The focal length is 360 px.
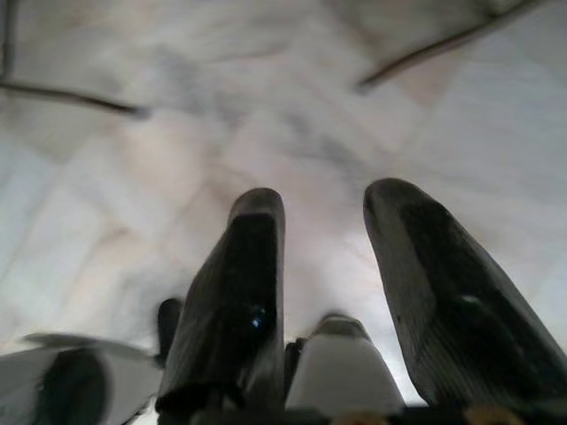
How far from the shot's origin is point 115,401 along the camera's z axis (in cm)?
32.3

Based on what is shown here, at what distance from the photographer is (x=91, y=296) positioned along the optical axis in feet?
2.220

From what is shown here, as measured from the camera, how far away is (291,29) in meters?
0.804

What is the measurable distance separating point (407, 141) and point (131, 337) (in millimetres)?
630

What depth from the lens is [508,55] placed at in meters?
0.768

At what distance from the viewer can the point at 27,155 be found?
2.630 ft

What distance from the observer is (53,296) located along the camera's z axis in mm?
690

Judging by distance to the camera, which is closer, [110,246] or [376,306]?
[376,306]

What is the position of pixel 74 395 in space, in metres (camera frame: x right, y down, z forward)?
(-0.163, 0.146, 0.280)

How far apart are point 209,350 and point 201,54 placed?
0.815 metres

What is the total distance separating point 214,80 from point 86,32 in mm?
345

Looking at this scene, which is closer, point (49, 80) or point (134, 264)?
point (134, 264)

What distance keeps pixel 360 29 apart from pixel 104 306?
787mm

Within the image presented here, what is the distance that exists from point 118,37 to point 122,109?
18.5cm

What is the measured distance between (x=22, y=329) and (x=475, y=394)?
2.703 feet

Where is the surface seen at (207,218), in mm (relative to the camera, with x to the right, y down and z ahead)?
(-142, 15, 683)

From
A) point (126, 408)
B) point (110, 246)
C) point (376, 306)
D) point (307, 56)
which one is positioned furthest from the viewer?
point (307, 56)

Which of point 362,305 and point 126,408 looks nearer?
point 126,408

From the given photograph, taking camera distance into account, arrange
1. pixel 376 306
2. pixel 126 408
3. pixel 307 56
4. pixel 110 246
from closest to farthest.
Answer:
pixel 126 408
pixel 376 306
pixel 110 246
pixel 307 56

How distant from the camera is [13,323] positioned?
0.689m

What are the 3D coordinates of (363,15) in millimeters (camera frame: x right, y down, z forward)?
(186, -444, 803)

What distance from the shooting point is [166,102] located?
30.86 inches

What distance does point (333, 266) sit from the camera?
634mm
